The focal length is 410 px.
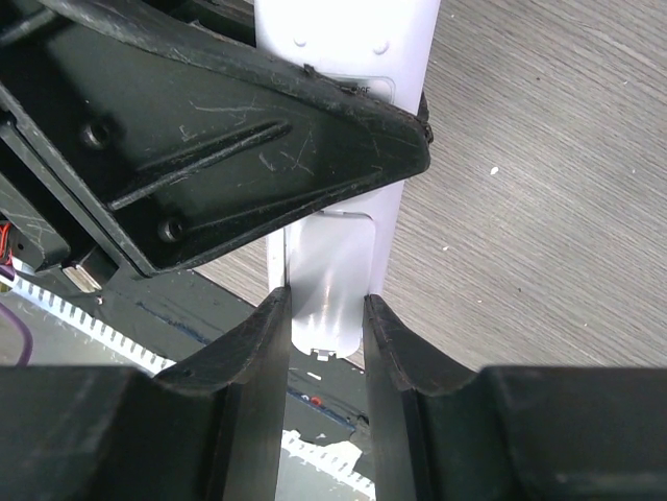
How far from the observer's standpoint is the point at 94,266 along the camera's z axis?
105 mm

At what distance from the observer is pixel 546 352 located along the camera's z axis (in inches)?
12.07

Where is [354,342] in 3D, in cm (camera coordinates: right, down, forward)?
(0.7, 3.5, 15.3)

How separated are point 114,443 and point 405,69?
3.62 inches

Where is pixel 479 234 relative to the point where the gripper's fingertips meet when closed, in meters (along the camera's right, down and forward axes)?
(0.103, -0.029, 0.132)

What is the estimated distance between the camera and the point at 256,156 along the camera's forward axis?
102 mm

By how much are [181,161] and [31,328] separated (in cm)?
41.1

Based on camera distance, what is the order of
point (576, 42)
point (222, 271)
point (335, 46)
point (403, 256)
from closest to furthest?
point (335, 46) → point (576, 42) → point (403, 256) → point (222, 271)

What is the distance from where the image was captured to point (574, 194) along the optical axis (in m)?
0.259

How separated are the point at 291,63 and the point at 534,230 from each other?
0.231 meters

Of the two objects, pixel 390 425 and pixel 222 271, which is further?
pixel 222 271

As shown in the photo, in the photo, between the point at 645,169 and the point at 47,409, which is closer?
the point at 47,409

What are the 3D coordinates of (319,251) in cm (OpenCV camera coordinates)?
(-0.5, 0.0, 13.2)

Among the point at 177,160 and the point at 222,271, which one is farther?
the point at 222,271

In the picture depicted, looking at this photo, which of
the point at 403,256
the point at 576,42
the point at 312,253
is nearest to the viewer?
the point at 312,253

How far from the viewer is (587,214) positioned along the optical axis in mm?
263

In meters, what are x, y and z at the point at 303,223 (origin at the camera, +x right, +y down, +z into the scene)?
(-0.010, -0.008, 0.128)

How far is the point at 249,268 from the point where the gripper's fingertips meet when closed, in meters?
0.190

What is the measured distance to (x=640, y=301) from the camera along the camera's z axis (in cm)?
27.8

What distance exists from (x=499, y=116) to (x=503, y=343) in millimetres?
168

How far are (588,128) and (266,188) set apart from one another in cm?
22.6

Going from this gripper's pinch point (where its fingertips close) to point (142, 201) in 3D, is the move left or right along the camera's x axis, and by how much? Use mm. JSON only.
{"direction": "left", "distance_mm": 48}

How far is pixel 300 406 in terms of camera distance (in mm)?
369

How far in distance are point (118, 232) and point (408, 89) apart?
0.262 ft

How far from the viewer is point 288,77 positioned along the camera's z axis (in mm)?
89

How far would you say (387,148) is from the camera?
0.324 ft

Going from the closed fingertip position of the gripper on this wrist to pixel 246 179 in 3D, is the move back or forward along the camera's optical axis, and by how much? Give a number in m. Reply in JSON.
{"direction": "back", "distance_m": 0.043}
